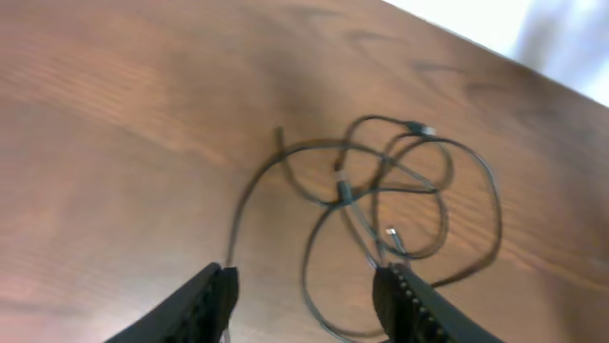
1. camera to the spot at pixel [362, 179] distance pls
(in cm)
About 40.5cm
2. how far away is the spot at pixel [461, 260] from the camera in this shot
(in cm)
About 41.3cm
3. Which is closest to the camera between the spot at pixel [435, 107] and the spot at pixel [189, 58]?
The spot at pixel [189, 58]
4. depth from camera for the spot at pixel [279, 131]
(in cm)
About 39.2cm
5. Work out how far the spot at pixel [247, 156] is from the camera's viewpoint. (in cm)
About 37.3cm
